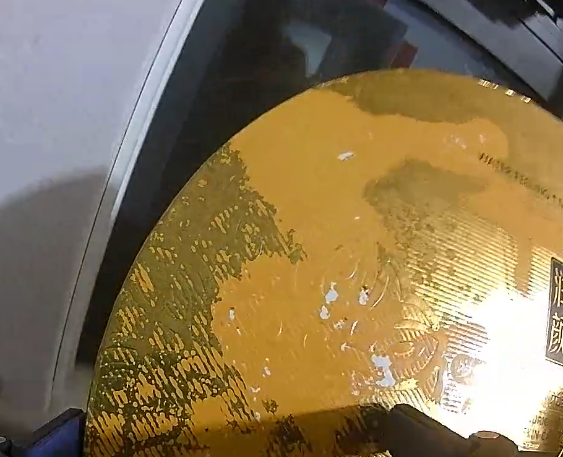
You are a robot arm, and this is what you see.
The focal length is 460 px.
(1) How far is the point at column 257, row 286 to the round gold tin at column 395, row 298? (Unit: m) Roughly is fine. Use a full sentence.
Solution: Taking depth into account, the point at column 257, row 286 and the round gold tin at column 395, row 298 are 0.05 m apart.
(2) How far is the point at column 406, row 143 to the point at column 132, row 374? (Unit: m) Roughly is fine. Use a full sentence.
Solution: Taking depth into account, the point at column 406, row 143 and the point at column 132, row 374 are 0.12 m apart.
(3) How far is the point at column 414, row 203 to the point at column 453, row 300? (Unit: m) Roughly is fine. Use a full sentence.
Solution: Taking depth into account, the point at column 414, row 203 and the point at column 453, row 300 are 0.04 m apart.
